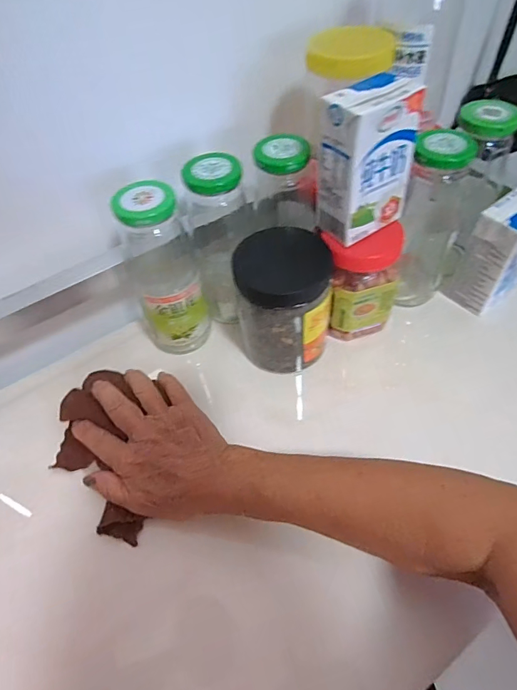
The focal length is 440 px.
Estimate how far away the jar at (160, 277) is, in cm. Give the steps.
Edge pixels: (139, 181), (184, 354)
Physical size ≈ 16.1 cm
Apparent size = √((184 − 139)² + (354 − 181)²) = 179 px
Depth = focal length × physical size / apparent size = 440 × 16.1 / 179 = 39.6 cm
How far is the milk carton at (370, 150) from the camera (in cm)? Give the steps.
Edge pixels: (382, 73), (348, 247)
Physical size ≈ 13.8 cm
Apparent size = √((382 − 348)² + (247 − 73)²) = 177 px
Depth = focal length × physical size / apparent size = 440 × 13.8 / 177 = 34.3 cm
